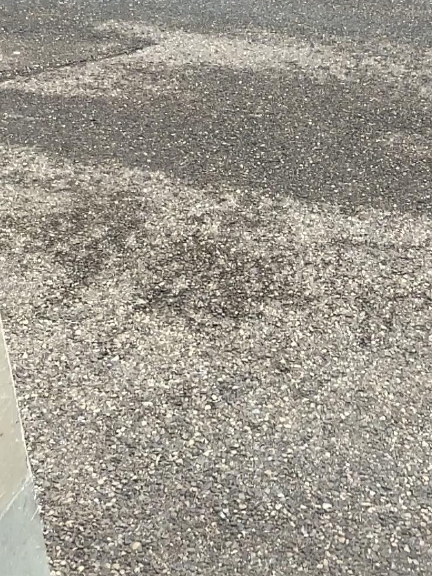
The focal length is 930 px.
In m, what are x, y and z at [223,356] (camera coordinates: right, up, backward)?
(0.02, -0.19, -2.55)

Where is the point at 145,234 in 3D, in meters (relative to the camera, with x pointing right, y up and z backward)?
(-0.23, 0.18, -3.08)

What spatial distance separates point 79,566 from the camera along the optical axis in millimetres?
1934

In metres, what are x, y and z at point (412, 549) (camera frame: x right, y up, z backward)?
(0.42, -0.55, -1.99)

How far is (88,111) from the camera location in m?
3.92

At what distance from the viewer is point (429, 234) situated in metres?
3.09

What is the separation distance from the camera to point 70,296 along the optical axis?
2785 millimetres

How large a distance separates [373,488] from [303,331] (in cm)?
62

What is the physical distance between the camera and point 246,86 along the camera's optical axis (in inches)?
165

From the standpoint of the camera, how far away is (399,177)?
135 inches

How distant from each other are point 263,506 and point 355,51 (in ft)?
10.0

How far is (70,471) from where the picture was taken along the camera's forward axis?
2.18 meters

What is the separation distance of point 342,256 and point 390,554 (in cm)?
119

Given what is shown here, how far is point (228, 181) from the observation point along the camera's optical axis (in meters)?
3.40

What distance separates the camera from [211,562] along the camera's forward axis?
1969mm
